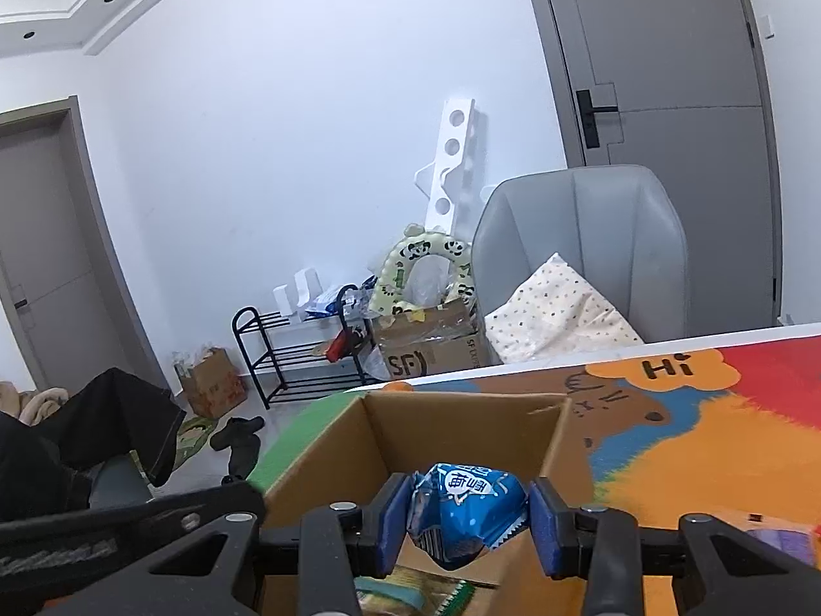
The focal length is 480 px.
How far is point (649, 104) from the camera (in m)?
1.560
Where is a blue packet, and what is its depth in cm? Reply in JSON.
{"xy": [464, 511], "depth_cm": 12.3}
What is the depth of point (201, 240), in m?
2.137
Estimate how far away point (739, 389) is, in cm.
41.9
